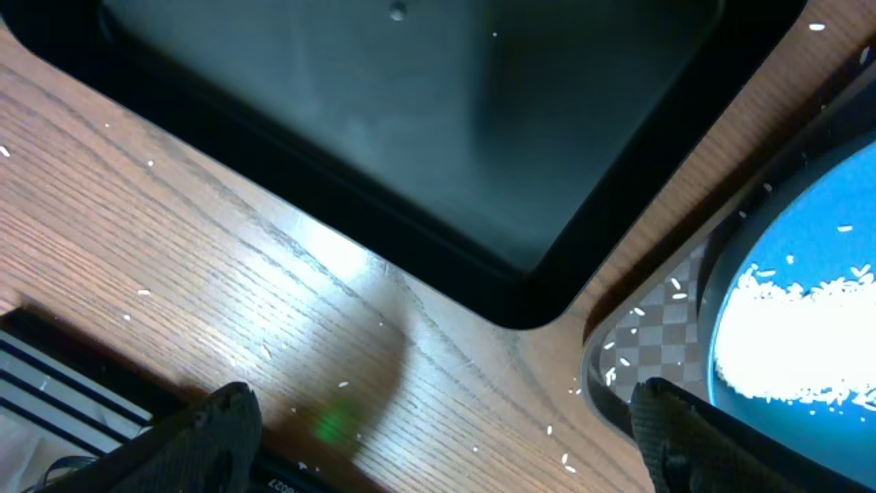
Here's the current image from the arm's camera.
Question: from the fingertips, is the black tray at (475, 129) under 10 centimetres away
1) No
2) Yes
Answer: 1)

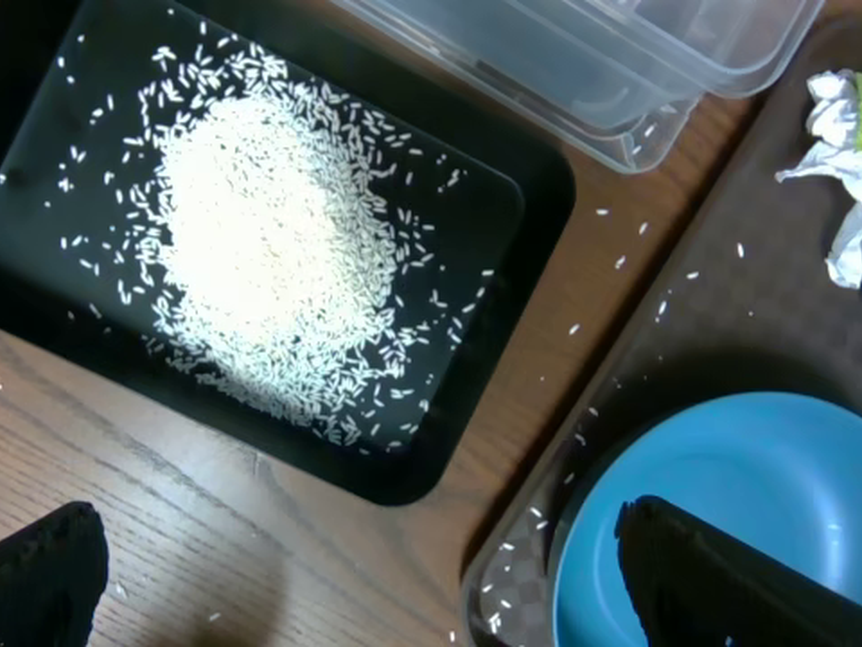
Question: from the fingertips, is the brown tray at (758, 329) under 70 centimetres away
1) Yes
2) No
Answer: 1)

